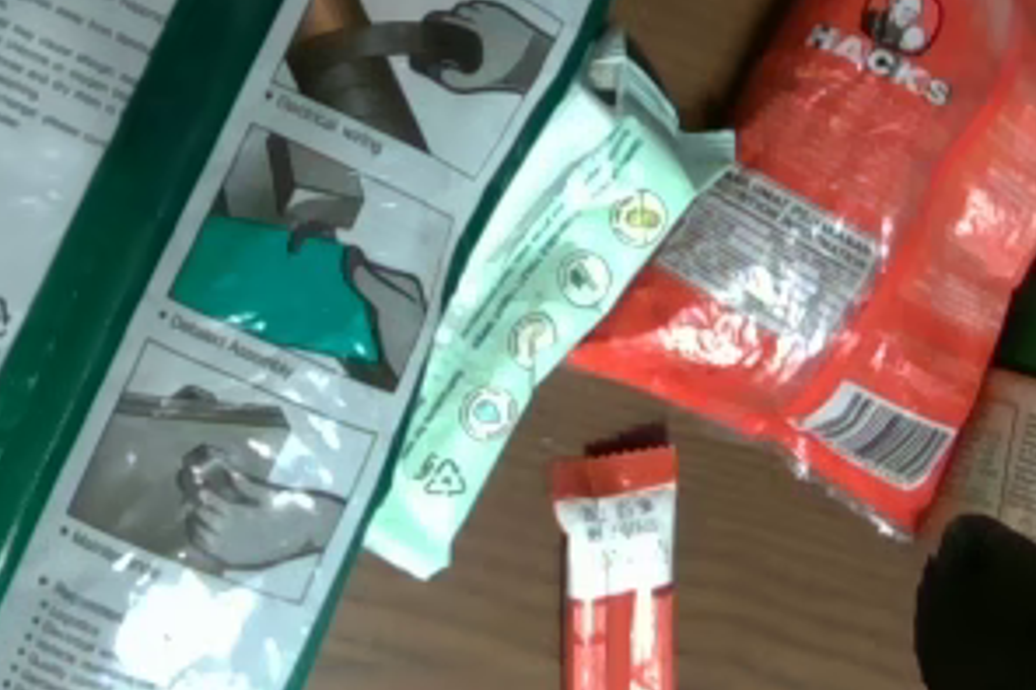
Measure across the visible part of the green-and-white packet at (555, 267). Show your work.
Physical span ~ 12.3 cm
Opposite edges: (369, 548), (666, 102)
Span in pixels = sqrt((666 - 369)**2 + (548 - 102)**2) = 536 px
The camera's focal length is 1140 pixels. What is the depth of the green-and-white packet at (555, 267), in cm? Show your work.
Depth = focal length * physical span / span in pixels = 1140 * 12.3 / 536 = 26.2 cm
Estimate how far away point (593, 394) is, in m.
0.287
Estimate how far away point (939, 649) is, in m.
0.093
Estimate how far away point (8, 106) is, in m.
0.228
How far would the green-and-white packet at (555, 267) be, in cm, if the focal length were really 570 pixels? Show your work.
Depth = focal length * physical span / span in pixels = 570 * 12.3 / 536 = 13.1 cm
